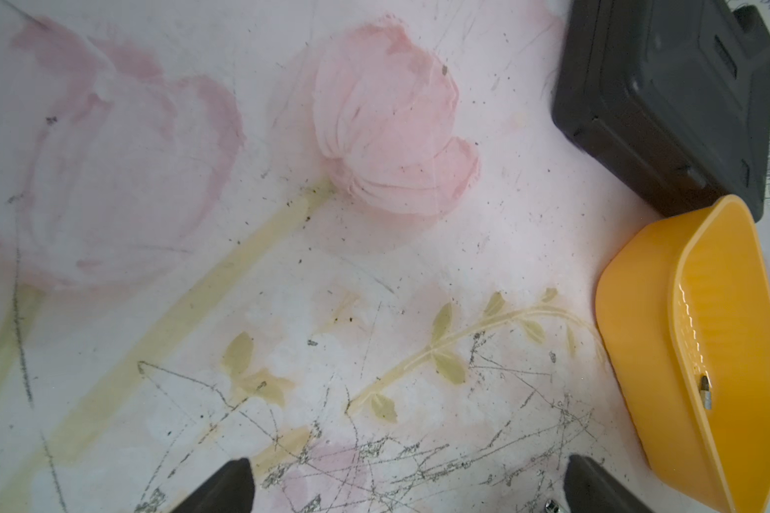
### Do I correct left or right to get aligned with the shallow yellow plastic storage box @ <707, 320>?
right

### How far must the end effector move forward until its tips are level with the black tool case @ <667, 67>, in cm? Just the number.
20.1

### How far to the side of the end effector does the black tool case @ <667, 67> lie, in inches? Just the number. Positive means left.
-6.9

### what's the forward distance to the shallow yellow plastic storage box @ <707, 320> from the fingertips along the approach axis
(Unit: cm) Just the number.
23.1

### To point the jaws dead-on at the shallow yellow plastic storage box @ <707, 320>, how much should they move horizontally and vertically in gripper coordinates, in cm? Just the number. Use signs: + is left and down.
(-30.9, 9.4)

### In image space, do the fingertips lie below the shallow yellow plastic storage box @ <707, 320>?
yes

